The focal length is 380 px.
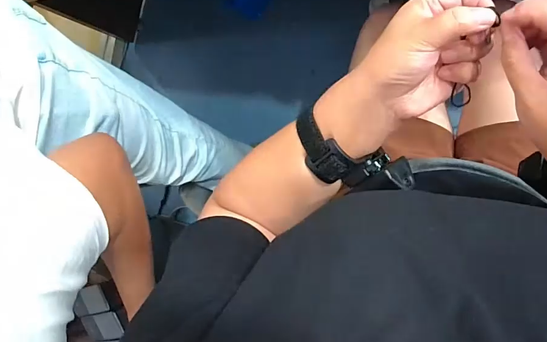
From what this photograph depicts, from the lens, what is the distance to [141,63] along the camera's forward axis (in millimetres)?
1351

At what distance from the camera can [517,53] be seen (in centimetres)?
19.2

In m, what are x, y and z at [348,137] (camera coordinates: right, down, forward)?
(0.058, -0.025, 0.285)

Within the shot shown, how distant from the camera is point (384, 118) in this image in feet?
0.880

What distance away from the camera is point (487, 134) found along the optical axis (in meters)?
0.415

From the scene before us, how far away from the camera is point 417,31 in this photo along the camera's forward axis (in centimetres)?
21.8

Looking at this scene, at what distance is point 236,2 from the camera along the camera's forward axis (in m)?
1.106

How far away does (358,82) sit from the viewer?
0.867ft

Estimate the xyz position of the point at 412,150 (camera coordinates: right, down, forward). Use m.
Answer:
(0.183, -0.026, 0.473)

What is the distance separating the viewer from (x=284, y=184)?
1.064 ft

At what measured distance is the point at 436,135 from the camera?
19.06 inches

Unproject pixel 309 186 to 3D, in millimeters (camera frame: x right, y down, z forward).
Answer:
(31, 13, 319)
